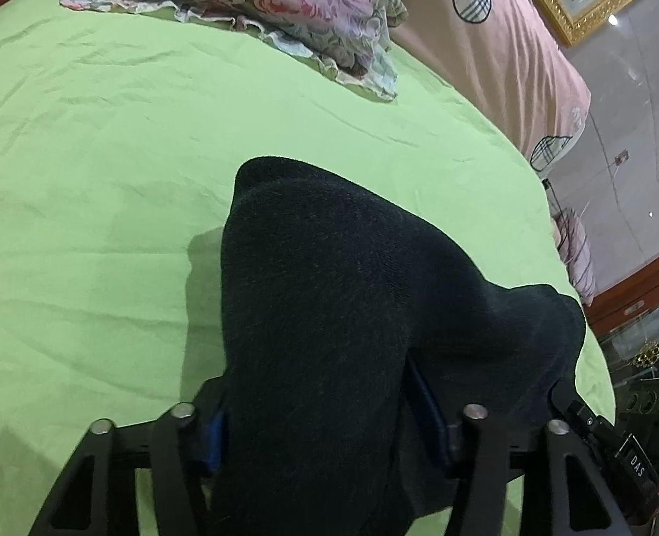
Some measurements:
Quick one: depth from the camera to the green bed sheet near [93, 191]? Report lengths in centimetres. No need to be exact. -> 11 cm
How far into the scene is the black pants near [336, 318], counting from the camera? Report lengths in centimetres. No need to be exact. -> 9 cm
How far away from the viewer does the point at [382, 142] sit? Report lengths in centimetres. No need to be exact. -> 29 cm
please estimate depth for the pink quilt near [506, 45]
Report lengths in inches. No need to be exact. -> 16 in
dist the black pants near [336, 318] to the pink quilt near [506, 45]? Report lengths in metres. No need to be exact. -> 0.66 m
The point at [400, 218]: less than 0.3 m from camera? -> yes
